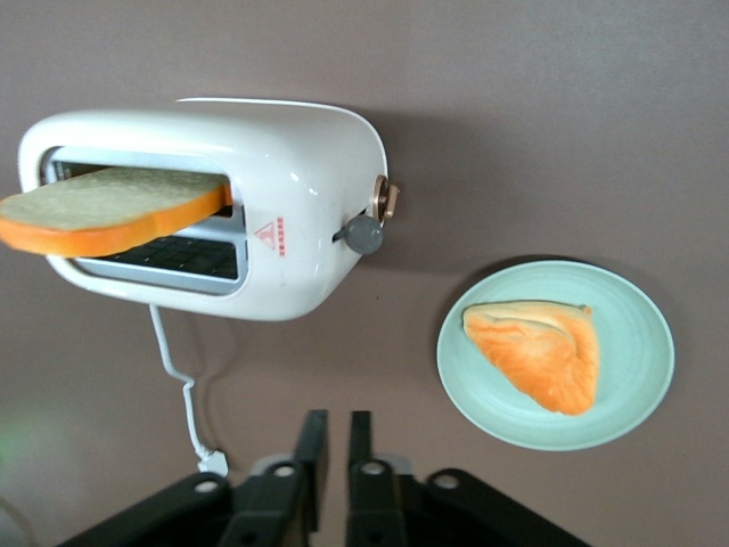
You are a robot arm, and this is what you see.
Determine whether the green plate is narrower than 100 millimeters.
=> no
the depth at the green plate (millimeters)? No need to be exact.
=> I'd estimate 380 millimeters.
